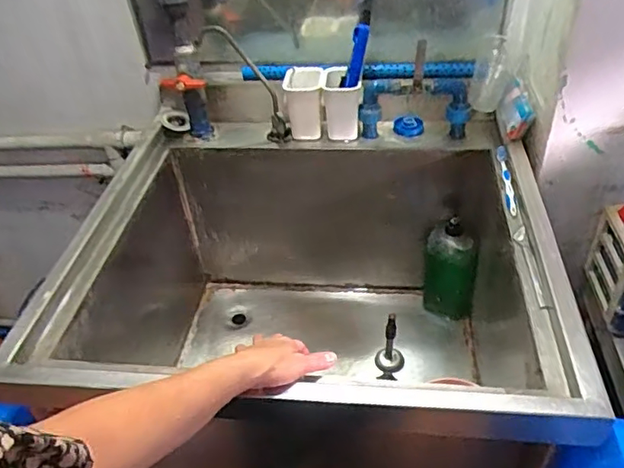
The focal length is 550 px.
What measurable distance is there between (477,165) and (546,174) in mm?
148

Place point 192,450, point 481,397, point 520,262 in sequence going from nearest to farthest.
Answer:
point 481,397 → point 520,262 → point 192,450

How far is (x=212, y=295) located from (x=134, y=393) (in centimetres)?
86.3

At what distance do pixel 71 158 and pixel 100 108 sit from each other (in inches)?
6.78

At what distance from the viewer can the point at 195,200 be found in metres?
1.263

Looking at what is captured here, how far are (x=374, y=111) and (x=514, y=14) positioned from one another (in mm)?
331

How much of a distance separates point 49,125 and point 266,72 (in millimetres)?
617

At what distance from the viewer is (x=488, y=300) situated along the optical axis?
1175 mm

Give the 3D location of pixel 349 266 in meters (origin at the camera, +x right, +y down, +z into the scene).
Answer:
(0.093, 0.080, 1.364)

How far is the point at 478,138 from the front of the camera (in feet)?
3.492

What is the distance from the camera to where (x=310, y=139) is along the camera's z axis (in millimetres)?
1112

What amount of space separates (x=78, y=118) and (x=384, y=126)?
0.797 metres

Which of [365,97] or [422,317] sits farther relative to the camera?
[422,317]

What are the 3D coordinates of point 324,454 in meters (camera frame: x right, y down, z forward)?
(0.021, 0.373, 0.931)

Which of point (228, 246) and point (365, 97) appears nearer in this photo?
point (365, 97)

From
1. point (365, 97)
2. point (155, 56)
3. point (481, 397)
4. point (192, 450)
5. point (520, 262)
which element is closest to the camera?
point (481, 397)

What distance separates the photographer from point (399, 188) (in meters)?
1.190

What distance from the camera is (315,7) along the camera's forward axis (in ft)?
4.264

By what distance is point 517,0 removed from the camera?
1046mm

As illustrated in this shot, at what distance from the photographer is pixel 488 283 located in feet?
3.777

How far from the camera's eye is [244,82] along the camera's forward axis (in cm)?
119.4

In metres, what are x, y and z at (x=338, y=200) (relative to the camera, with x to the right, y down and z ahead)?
(0.059, -0.073, 1.219)

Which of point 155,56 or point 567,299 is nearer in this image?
point 567,299
